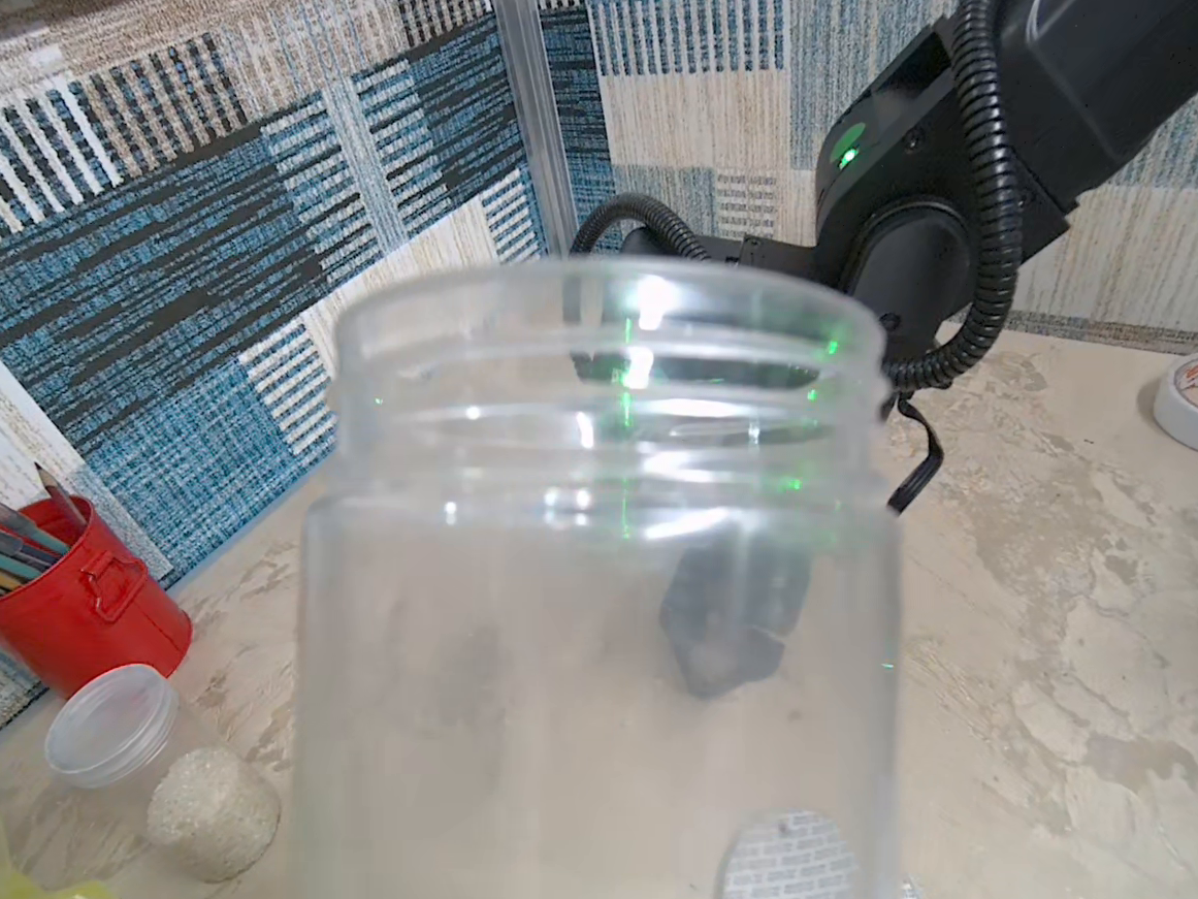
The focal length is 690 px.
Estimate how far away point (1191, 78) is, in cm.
18.8
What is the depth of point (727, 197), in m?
0.745
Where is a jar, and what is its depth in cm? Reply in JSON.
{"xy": [565, 678], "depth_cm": 5.9}
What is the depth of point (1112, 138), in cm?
19.8
